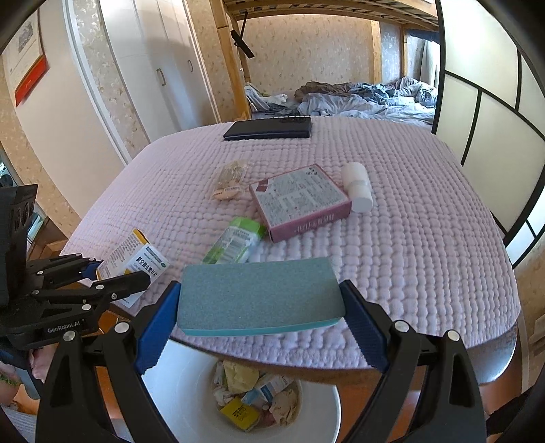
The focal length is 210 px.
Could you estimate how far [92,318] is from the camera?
0.089 meters

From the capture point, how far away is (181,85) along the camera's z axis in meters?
1.358

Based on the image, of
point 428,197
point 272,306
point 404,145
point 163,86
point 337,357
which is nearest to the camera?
point 272,306

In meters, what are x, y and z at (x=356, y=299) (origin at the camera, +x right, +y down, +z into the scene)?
(0.045, 0.033, 0.091)

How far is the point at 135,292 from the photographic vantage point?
143mm

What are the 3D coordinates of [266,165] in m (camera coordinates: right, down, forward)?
(0.005, -0.096, 0.301)

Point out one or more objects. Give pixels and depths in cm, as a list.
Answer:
- maroon box [299, 200]: 21.0 cm
- worktop [392, 245]: 18.2 cm
- teal sponge block [259, 293]: 10.7 cm
- green bottle [235, 242]: 19.8 cm
- white bin [177, 391]: 26.7 cm

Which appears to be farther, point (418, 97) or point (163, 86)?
point (418, 97)

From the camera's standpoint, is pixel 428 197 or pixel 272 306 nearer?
pixel 272 306

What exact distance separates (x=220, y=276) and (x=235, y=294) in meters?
0.014

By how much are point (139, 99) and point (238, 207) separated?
3.406 feet

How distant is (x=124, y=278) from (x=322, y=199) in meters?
0.194

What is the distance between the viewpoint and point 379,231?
0.195 meters

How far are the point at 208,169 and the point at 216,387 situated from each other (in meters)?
0.413

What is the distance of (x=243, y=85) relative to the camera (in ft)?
3.412

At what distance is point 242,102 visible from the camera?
1.081 m

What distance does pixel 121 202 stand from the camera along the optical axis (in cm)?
33.0

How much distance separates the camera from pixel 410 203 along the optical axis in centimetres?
20.8
